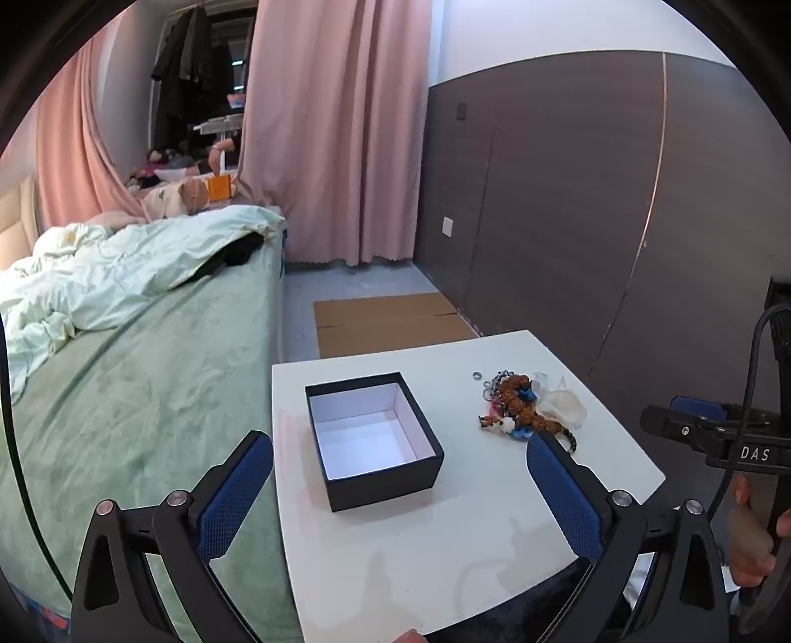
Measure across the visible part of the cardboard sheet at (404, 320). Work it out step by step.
True span ≈ 68.0 cm
Edge pixels: (317, 330), (459, 315)
Apparent span = sqrt((459 - 317)^2 + (330 - 315)^2) = 143 px
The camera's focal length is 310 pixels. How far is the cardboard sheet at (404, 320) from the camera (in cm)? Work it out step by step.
Distance from the camera = focal length * true span / apparent span = 310 * 68.0 / 143 = 147.4 cm
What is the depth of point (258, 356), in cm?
43.7
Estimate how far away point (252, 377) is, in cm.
39.3
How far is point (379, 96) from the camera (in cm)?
122.0
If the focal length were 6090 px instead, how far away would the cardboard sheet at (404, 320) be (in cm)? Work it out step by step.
Distance from the camera = focal length * true span / apparent span = 6090 * 68.0 / 143 = 2895.9 cm
